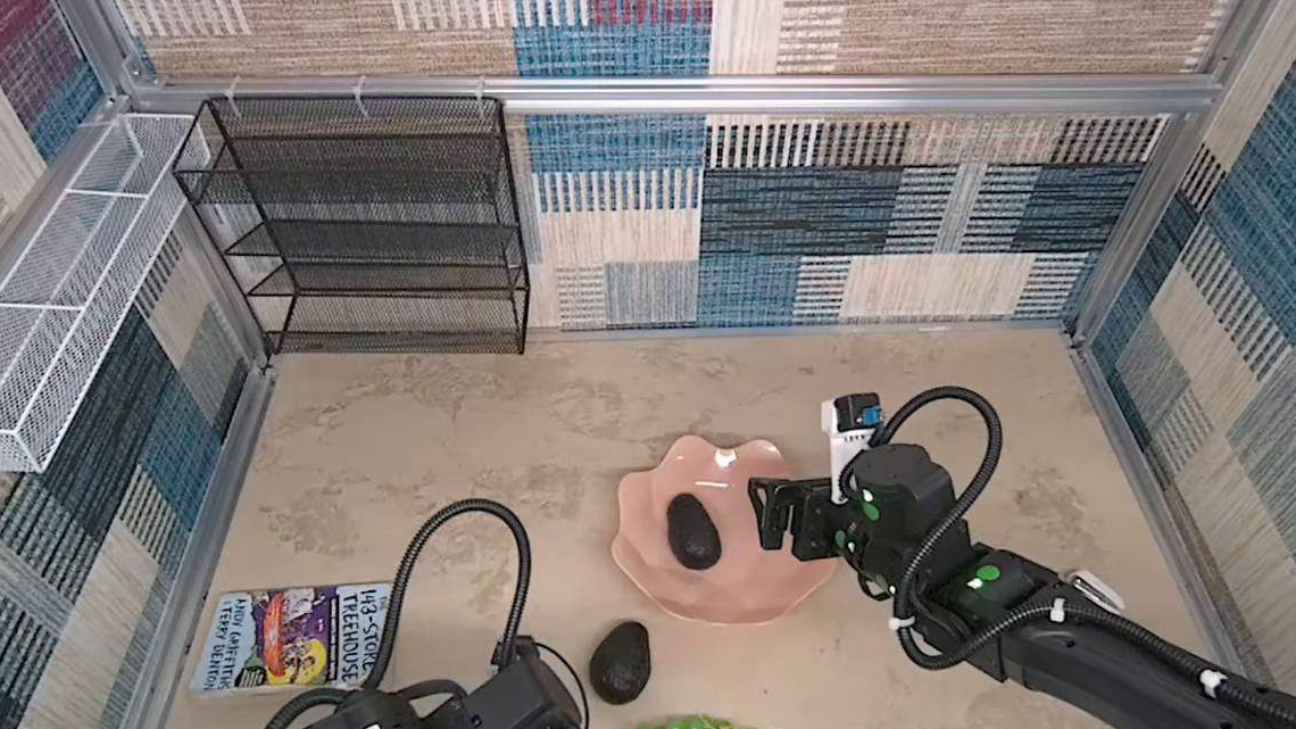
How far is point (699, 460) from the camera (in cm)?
102.8
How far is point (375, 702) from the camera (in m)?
0.529
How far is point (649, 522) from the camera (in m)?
0.995
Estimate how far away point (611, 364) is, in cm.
121.8
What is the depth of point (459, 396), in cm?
117.1
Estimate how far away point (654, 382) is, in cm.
118.1
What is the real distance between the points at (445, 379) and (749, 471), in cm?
44.9
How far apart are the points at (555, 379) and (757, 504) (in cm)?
46.9
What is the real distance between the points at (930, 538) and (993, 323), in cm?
76.6
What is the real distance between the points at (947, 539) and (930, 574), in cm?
2.9
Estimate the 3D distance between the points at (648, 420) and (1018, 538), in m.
0.473
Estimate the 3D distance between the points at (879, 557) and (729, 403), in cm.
50.1
